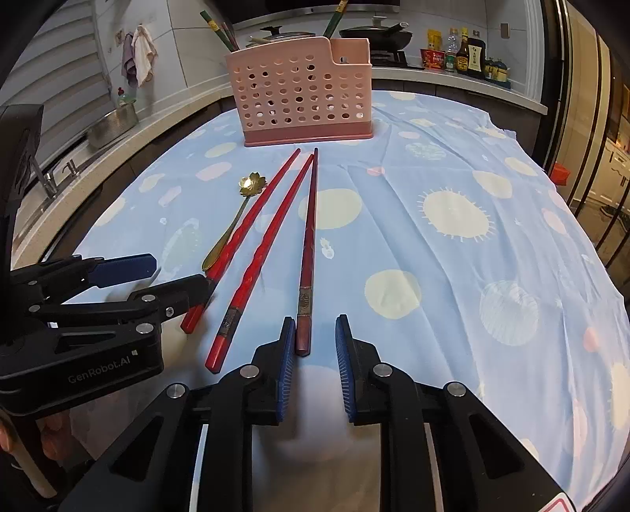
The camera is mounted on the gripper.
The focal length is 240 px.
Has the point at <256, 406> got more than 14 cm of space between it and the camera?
no
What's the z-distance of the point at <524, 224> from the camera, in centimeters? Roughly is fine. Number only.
16
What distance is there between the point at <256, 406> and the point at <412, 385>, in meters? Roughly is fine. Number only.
0.05
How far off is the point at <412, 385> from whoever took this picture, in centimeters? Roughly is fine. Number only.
7
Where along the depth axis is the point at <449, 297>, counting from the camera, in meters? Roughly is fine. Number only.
0.13
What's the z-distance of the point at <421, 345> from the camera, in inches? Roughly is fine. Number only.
4
